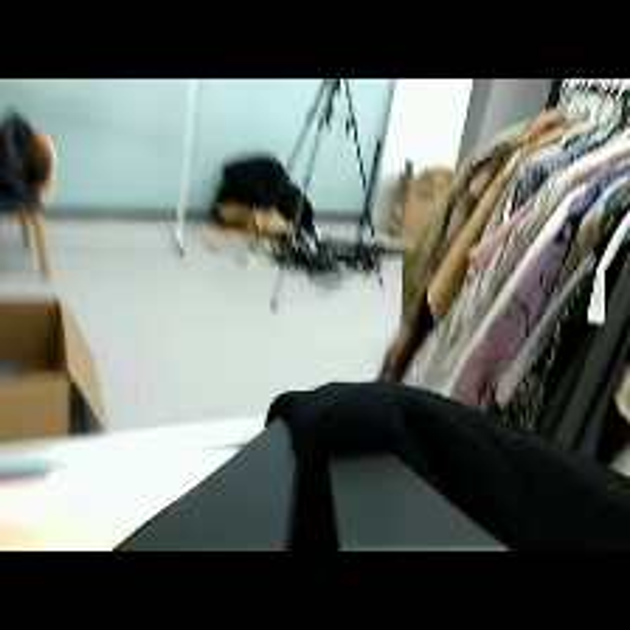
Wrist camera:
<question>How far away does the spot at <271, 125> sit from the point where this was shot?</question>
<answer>2.75 m.</answer>
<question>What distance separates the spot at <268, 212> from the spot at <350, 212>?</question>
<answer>0.38 m.</answer>
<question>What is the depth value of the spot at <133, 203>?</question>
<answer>2.68 m.</answer>
